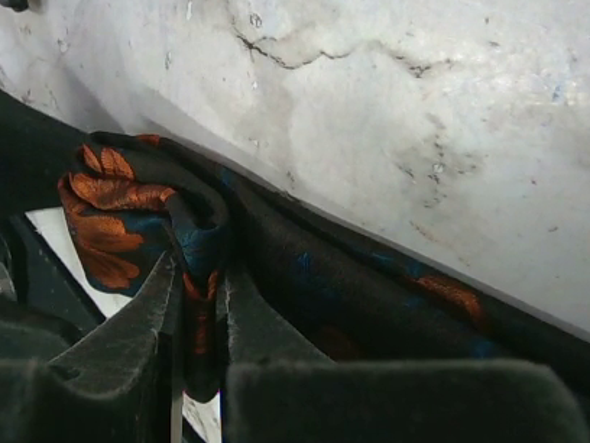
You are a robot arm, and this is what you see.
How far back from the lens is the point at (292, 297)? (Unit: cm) Estimated at 12.2 centimetres.
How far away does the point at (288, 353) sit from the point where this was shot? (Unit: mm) Its depth is about 82 millimetres.
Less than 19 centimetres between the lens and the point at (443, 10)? yes
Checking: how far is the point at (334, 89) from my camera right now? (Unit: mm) Around 111 millimetres.
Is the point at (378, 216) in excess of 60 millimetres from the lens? yes
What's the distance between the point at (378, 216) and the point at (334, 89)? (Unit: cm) That's roughly 2.6 centimetres.
